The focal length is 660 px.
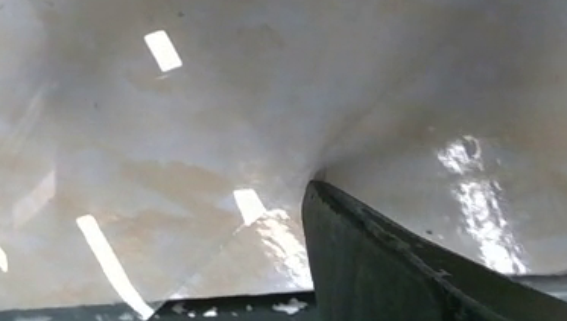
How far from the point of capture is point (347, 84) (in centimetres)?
13.4

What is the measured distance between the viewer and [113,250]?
18.5 cm

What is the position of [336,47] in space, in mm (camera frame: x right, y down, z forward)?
(10, -22, 129)

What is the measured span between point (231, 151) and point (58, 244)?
2.80 inches

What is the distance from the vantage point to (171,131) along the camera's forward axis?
0.151 meters

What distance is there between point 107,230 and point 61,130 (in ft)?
0.117

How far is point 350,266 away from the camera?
0.414 ft

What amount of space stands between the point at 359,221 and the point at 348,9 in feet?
0.125

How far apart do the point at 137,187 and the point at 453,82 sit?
0.261ft

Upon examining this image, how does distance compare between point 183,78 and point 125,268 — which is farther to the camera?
point 125,268

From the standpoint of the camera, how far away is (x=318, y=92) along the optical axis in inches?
5.36

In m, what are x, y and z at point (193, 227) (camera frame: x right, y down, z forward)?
(-0.024, 0.017, 0.171)

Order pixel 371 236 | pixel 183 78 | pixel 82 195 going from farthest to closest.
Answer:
1. pixel 82 195
2. pixel 183 78
3. pixel 371 236

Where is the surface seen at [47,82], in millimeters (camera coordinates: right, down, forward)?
(-55, -18, 147)

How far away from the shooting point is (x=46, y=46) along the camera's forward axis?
139 millimetres

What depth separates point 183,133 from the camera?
0.150 meters

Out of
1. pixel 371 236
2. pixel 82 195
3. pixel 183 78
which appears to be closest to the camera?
pixel 371 236

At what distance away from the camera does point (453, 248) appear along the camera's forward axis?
15.9cm

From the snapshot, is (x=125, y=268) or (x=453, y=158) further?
(x=125, y=268)

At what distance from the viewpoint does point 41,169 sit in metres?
0.168

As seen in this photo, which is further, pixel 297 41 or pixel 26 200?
pixel 26 200

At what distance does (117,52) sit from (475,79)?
0.232ft
